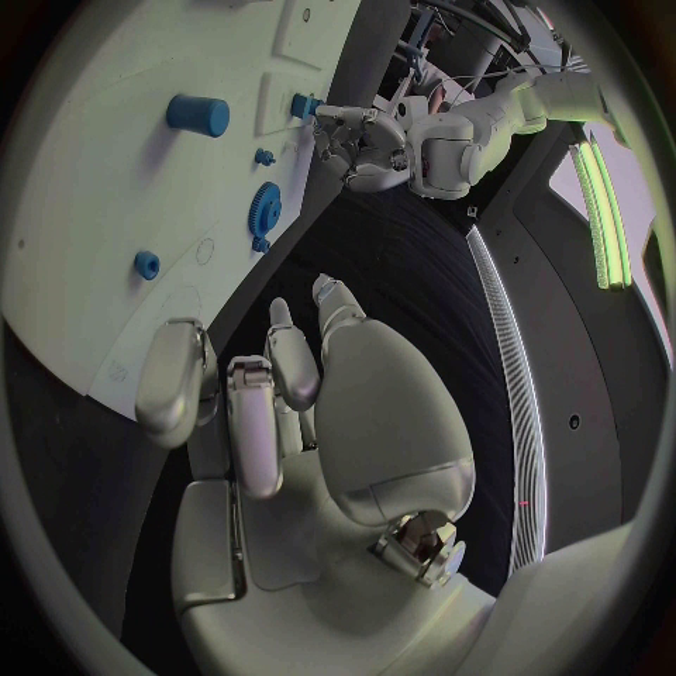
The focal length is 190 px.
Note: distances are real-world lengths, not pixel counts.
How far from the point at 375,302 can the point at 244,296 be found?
732 millimetres

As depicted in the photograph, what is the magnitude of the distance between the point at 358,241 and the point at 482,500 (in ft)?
4.406

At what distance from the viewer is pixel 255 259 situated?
10.62 inches

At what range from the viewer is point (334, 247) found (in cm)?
101.7

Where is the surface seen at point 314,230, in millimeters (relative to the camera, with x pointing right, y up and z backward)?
(-104, 497, -1021)

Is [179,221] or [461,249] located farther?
[461,249]

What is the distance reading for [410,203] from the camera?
1879mm

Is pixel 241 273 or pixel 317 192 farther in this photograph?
pixel 317 192

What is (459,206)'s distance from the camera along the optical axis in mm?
2059

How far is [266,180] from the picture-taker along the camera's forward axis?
0.646ft

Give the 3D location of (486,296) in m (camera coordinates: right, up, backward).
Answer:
(1.596, 0.346, -1.567)

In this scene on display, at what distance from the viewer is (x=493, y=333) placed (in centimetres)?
130.4

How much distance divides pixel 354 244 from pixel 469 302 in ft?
3.522

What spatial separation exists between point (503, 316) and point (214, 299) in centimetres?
203.5

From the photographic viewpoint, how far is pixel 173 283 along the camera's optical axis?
126 millimetres

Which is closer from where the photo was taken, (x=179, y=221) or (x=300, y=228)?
(x=179, y=221)

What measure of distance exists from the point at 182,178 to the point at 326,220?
1.152 metres

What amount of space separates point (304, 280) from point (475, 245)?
2.486m

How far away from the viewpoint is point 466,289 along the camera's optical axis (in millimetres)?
1421

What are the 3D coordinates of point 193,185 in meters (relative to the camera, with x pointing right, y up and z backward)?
(-0.098, 0.086, -0.095)

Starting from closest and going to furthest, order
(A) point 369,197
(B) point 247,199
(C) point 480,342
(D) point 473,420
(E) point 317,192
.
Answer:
(B) point 247,199
(E) point 317,192
(D) point 473,420
(C) point 480,342
(A) point 369,197

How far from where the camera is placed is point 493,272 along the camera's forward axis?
1596 millimetres

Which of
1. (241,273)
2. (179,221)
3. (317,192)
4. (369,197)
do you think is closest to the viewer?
(179,221)
